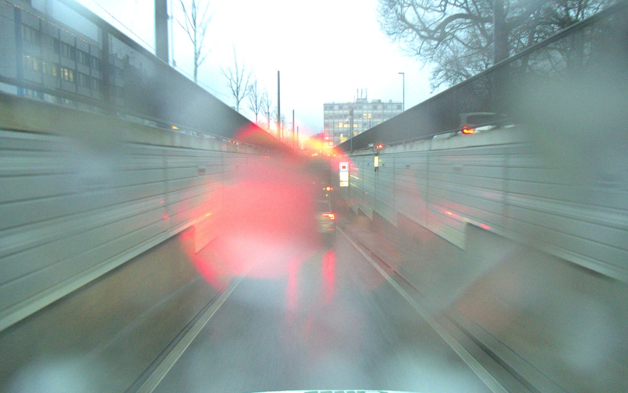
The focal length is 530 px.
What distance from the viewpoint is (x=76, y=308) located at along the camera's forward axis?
448 cm

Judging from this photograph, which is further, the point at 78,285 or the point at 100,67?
the point at 100,67

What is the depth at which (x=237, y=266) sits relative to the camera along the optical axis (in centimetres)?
1097

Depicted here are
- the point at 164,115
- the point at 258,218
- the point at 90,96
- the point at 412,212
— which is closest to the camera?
the point at 90,96

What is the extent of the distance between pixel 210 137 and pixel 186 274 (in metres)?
3.56

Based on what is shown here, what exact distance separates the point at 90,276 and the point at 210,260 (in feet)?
19.5

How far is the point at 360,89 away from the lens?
120 feet

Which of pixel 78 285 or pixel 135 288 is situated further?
pixel 135 288

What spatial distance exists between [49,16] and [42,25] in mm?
189

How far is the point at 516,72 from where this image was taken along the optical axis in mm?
7854

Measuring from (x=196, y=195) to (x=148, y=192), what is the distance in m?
2.86

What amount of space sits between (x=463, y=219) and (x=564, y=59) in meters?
3.98

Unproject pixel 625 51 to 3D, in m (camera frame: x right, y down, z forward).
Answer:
(3.04, -1.34, 5.15)

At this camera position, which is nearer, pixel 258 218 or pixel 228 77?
pixel 258 218

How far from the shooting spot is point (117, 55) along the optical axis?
20.1ft

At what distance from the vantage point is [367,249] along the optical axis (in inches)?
1456

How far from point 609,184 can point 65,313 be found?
4962 mm

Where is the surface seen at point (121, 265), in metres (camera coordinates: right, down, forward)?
(-2.04, 0.70, 5.65)

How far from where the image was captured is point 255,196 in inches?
779

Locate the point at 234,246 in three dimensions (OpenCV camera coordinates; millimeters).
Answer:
(-2074, 1236, 13936)

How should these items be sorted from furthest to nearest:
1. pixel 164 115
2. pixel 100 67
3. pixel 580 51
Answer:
pixel 164 115
pixel 580 51
pixel 100 67

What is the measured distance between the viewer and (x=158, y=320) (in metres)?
6.52

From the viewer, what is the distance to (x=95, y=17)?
5.55 m
